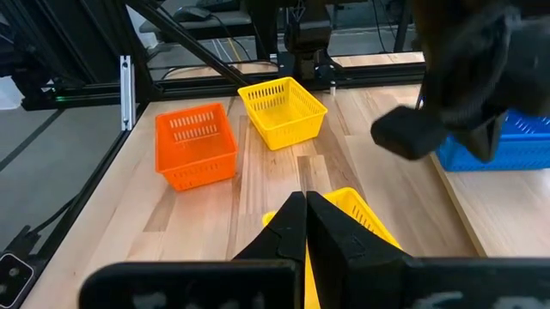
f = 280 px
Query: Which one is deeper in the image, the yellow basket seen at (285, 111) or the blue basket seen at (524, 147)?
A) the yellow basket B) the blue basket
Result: A
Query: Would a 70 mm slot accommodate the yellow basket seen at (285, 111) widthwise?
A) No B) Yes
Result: A
